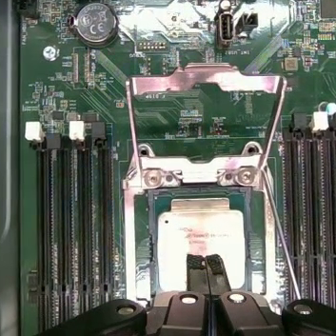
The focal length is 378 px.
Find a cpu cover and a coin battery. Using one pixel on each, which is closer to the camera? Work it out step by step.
Cpu cover: at (205, 79), depth ≈ 14.1 cm
Coin battery: at (95, 23), depth ≈ 18.9 cm
Compare the depths: 14.1 < 18.9
Closer to the camera: cpu cover
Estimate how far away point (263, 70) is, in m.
0.196
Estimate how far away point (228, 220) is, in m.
0.184
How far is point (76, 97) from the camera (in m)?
0.193
